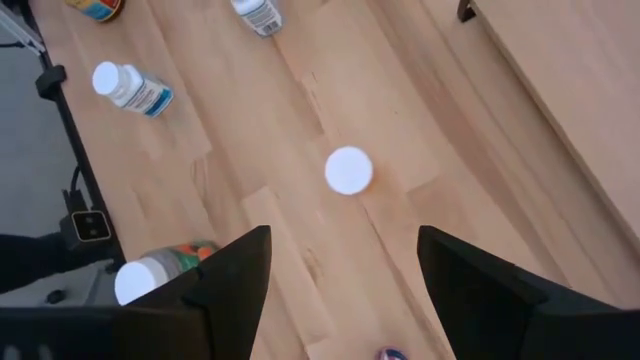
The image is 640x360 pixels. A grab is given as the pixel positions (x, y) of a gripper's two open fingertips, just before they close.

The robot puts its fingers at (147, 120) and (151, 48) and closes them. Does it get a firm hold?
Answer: No

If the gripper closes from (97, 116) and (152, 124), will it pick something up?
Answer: No

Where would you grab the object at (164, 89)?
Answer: [[119, 115], [139, 59]]

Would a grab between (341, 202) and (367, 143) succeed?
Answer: Yes

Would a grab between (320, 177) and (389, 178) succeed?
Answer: Yes

